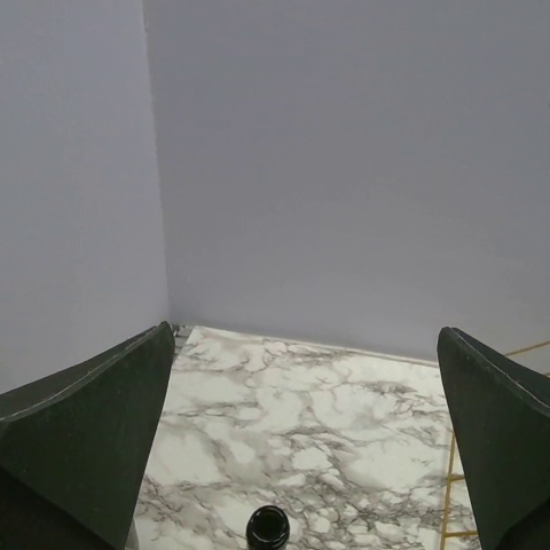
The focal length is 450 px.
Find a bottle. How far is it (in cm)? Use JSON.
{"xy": [267, 529], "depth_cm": 29.6}
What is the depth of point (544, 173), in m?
0.68
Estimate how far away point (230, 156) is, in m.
0.70
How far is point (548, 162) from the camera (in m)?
0.67
